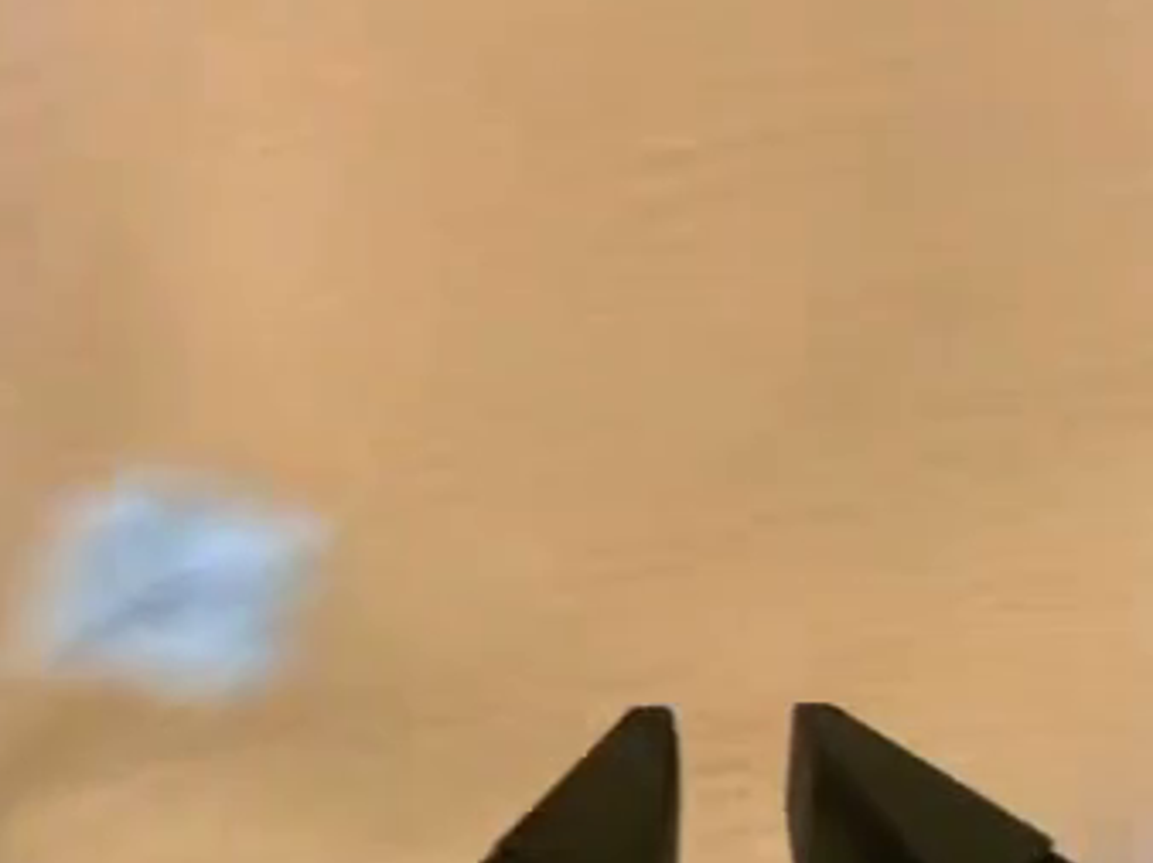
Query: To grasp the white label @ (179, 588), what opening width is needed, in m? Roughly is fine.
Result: 0.04
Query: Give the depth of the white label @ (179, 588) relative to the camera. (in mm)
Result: 185
